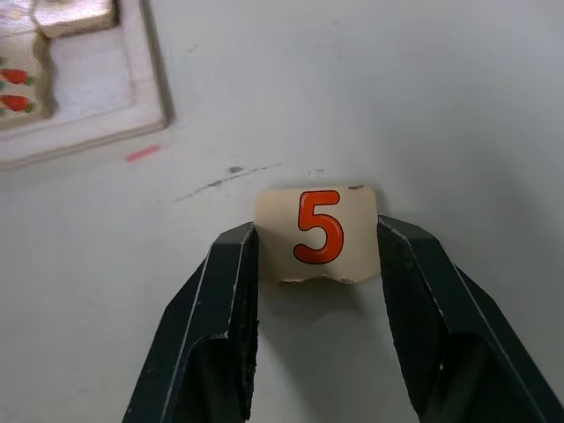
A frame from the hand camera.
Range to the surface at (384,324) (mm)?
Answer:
93 millimetres
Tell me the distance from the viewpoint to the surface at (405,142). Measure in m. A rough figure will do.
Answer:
0.11 metres
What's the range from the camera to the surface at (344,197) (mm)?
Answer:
99 millimetres
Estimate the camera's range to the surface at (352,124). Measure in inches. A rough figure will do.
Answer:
5 inches
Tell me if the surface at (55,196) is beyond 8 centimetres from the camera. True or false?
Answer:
true
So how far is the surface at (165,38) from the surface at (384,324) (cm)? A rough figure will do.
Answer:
12 centimetres
